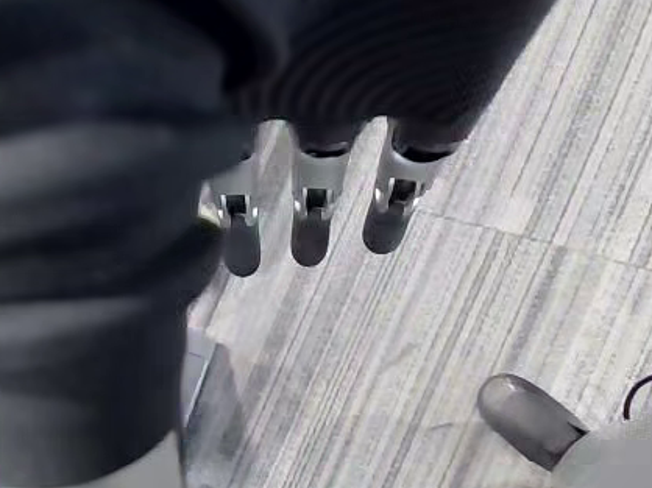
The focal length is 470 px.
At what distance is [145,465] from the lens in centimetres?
6.5

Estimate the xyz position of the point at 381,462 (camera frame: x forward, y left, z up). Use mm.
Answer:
(564, -69, -271)

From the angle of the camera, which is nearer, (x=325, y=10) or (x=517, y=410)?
(x=325, y=10)

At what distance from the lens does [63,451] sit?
0.06m

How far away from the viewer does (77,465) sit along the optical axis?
57mm

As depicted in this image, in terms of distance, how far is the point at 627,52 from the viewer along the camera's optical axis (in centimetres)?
64.1

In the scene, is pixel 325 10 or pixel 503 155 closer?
pixel 325 10

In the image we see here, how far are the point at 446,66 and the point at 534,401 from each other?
54.4 cm

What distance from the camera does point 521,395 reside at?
0.54 m

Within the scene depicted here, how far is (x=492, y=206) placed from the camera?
63.0 cm

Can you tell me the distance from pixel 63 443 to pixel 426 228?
61.5 cm

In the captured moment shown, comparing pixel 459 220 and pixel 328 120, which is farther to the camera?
pixel 459 220

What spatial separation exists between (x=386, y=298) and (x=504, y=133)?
26.1cm

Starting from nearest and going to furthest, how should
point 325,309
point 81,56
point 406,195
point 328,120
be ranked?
point 81,56 < point 328,120 < point 406,195 < point 325,309

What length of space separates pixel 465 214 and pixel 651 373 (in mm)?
270

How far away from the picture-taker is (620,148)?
0.60m

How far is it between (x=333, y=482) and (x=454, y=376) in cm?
20.4

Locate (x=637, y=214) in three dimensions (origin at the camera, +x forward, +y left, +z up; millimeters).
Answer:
(576, -350, 30)

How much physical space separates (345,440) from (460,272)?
261 mm

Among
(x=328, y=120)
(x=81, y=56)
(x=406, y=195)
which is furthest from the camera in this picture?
(x=406, y=195)

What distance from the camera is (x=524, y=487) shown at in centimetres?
51.2

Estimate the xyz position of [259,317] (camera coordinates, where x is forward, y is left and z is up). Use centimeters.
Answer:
(68.2, 9.9, -10.8)

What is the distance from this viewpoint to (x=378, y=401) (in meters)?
0.59
